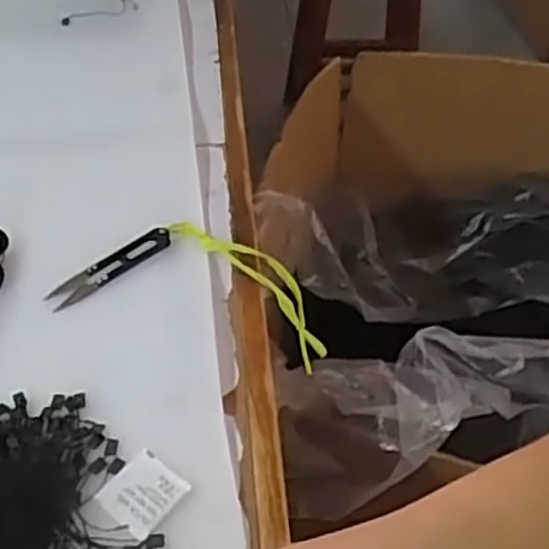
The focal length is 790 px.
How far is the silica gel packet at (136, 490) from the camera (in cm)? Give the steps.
Endpoints: (166, 466), (116, 522)
True size ≈ 4.3 cm
Size in the image = √((166 - 116)² + (522 - 466)²) = 75 px
Depth = focal length · true size / size in the image = 790 · 4.3 / 75 = 45.3 cm
